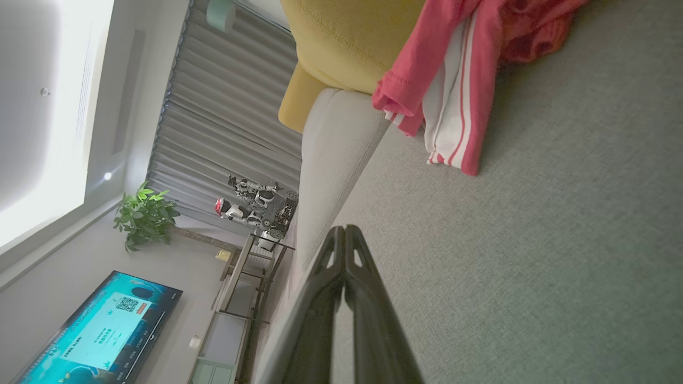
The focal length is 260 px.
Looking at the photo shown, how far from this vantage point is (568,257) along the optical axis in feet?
0.45

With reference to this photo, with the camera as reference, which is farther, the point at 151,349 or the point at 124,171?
the point at 124,171

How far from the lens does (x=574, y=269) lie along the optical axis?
0.432 ft

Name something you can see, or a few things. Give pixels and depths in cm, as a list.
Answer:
- plant (144,216): 313.1 cm
- television (101,330): 218.3 cm
- garment (453,90): 21.4 cm

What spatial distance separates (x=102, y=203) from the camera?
138.47 inches

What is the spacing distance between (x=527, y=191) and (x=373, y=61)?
472mm

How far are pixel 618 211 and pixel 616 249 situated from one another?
1.9cm

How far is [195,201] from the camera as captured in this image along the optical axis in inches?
155.61

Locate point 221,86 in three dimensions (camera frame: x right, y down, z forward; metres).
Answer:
(-1.554, -1.642, 3.369)

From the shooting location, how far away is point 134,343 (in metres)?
2.23

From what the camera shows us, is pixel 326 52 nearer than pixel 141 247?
Yes

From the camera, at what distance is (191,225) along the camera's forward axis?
385.7 cm

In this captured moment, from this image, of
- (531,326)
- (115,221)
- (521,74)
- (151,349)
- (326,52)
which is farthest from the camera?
(115,221)

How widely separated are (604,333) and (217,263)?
12.544 ft

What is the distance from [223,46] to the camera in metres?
3.18

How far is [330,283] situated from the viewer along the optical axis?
0.07 m

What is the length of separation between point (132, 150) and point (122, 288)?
200.1cm

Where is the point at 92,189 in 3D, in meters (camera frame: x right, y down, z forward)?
(-3.127, -0.309, 3.200)
